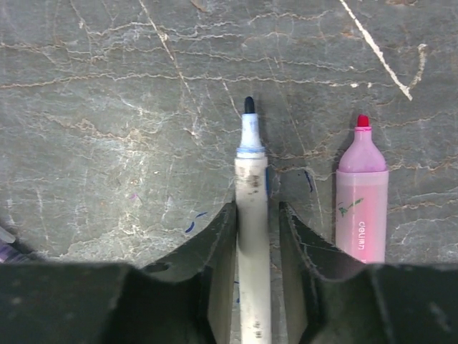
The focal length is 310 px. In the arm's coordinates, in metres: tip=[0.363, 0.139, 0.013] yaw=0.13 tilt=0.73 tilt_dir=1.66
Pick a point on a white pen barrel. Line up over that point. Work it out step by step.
White pen barrel: at (252, 179)
Spot straight below the gripper: (258, 207)
Offset right in the image ≈ -0.003 m
Offset up in the image ≈ 0.016 m
Image right, in the arm's axes = (cos(yaw), sin(yaw)) = (cos(0.13), sin(0.13)) = (0.992, 0.130)
Image up, in the arm's axes = (-sin(yaw), cos(yaw)) = (-0.130, 0.992)
Move = offset right × image right + offset up × image up = -0.003 × (0.992, 0.130) + 0.016 × (-0.130, 0.992) = (-0.005, 0.015) m
Target = tip + move = (0.363, 0.139) + (-0.005, 0.015) = (0.358, 0.154) m
Distance to move = √((-0.005)² + 0.015²) = 0.016 m
Lined up to begin with (within 0.02 m)? 0.016 < 0.02, so yes
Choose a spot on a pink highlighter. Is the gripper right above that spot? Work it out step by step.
Pink highlighter: at (362, 193)
Spot straight below the gripper: (258, 207)
Offset right in the image ≈ 0.047 m
Offset up in the image ≈ 0.009 m
Image right, in the arm's axes = (cos(yaw), sin(yaw)) = (cos(0.13), sin(0.13)) = (0.992, 0.130)
Image up, in the arm's axes = (-sin(yaw), cos(yaw)) = (-0.130, 0.992)
Move = offset right × image right + offset up × image up = 0.047 × (0.992, 0.130) + 0.009 × (-0.130, 0.992) = (0.045, 0.015) m
Target = tip + move = (0.363, 0.139) + (0.045, 0.015) = (0.408, 0.154) m
Distance to move = √(0.045² + 0.015²) = 0.047 m
Lined up (within 0.02 m)? 0.047 ≥ 0.02, so no
